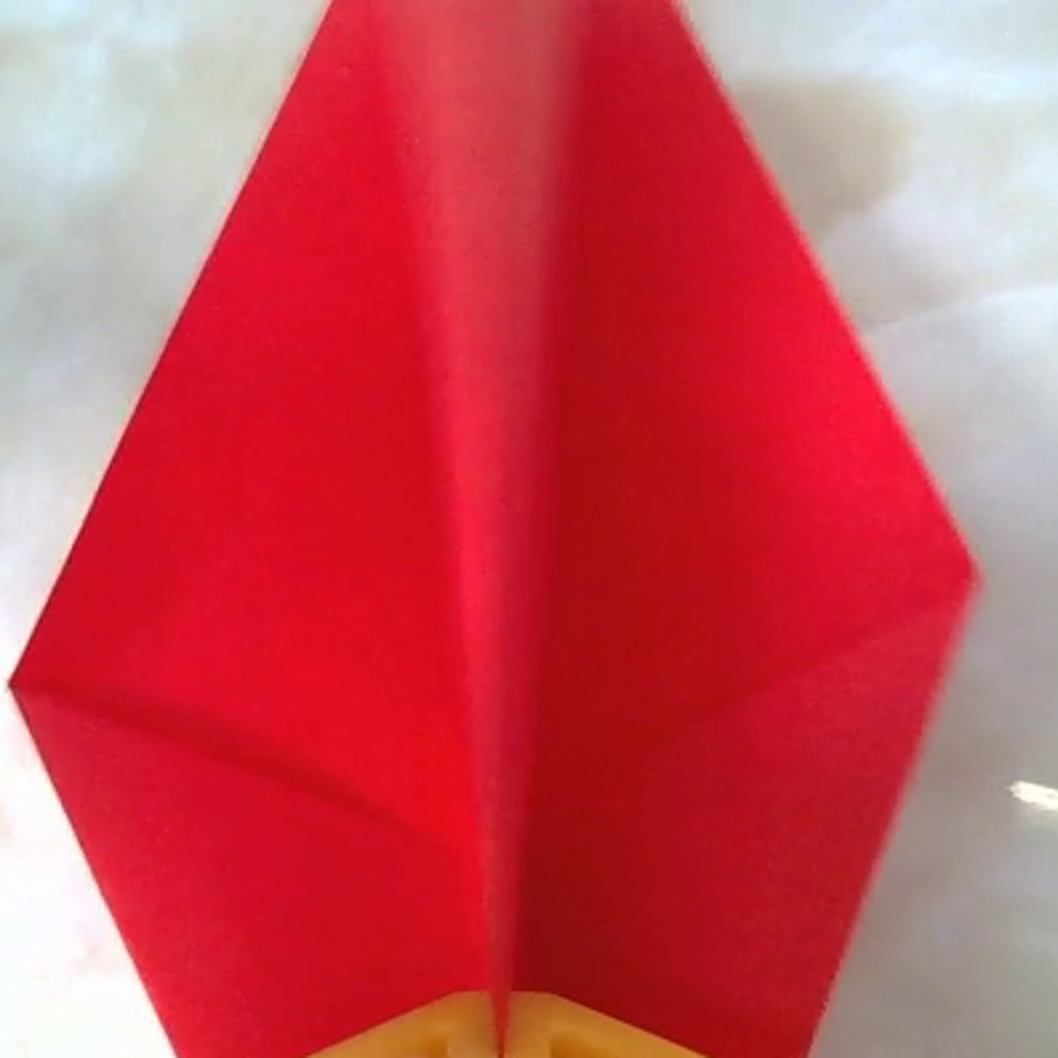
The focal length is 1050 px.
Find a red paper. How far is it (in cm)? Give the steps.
Position in the image: (494, 632)
Edge pixels: (124, 437), (922, 723)
Size in pixels = √((922 - 124)² + (723 - 437)²) = 848 px
Real size ≈ 11.3 cm
Depth = focal length × real size / size in pixels = 1050 × 11.3 / 848 = 14.0 cm
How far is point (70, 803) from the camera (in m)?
0.151
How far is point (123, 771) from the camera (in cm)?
14.7
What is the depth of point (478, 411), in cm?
13.4
